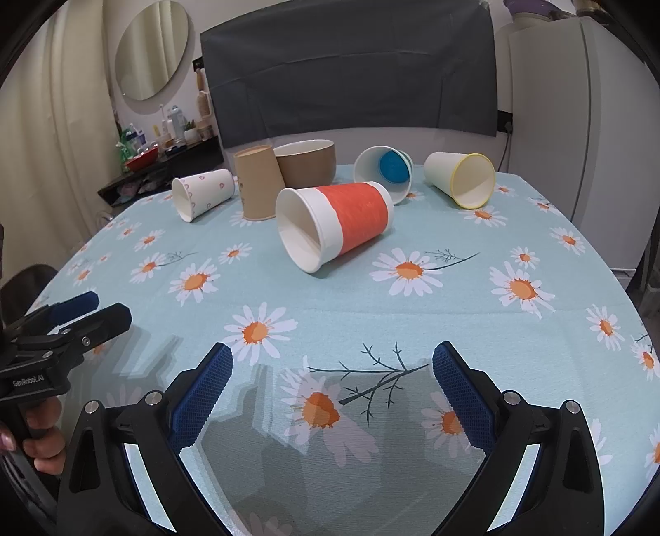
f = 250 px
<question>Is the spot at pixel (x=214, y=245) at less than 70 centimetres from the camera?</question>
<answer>Yes.</answer>
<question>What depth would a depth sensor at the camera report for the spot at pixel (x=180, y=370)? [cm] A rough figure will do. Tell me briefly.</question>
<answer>15 centimetres.</answer>
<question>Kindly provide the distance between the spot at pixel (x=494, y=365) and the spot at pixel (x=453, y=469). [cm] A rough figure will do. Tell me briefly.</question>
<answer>Around 7 centimetres.</answer>
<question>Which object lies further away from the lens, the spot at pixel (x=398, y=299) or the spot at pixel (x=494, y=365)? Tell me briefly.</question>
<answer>It's the spot at pixel (x=398, y=299).</answer>
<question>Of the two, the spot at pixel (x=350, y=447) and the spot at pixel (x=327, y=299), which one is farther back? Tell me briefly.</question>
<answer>My answer is the spot at pixel (x=327, y=299).</answer>
